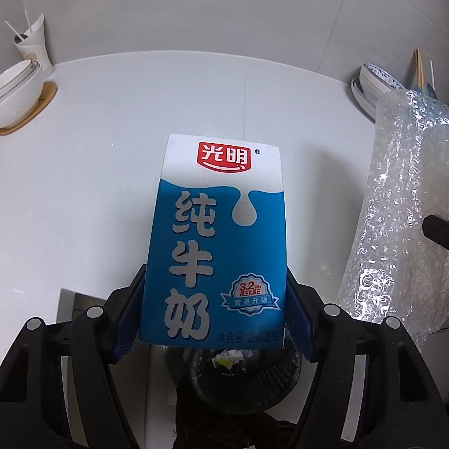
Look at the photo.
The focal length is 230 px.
From the viewpoint of this photo, the milk carton is 3.8in away.
For the milk carton, the width is 2.4in.
The camera sees the table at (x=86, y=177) at a depth of 7.4in.
A straight line from the milk carton at (x=214, y=244) to the table would be 6.2in long.
